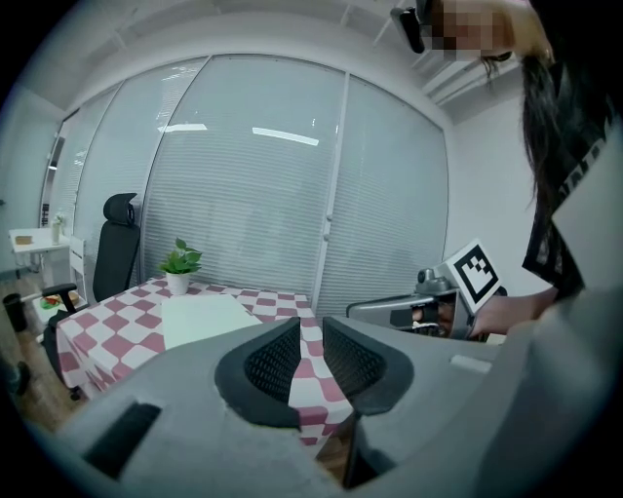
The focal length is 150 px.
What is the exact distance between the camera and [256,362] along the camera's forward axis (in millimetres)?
62

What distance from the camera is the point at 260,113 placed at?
644mm

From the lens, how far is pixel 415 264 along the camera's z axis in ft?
3.156

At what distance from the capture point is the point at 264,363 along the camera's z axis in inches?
2.63

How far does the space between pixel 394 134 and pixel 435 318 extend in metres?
1.254

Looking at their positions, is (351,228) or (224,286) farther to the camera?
(351,228)

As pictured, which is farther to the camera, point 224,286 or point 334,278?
point 334,278

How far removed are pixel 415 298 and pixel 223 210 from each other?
822 millimetres

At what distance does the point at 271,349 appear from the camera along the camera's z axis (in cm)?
7.4

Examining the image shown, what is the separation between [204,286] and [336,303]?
0.737 meters

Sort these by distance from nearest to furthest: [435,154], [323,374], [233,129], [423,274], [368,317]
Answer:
[368,317] < [423,274] < [323,374] < [233,129] < [435,154]

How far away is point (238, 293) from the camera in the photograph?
0.642 metres

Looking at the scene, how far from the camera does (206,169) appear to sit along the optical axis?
0.627m

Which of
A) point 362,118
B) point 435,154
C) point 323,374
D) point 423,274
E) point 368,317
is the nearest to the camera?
point 368,317

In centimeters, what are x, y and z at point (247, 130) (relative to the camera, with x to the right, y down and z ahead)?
(-35.9, -66.1, 64.4)

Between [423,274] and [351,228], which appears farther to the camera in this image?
[351,228]

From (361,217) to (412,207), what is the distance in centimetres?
45.3

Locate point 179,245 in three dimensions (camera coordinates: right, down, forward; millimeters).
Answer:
(-583, -15, 525)

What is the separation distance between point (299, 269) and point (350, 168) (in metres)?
0.662

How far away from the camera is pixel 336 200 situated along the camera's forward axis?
0.793 metres

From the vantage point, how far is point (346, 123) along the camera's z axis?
0.758m

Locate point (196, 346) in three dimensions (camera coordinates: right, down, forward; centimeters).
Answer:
(-5.8, 5.0, 5.6)

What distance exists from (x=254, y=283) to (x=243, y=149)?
2.378 ft
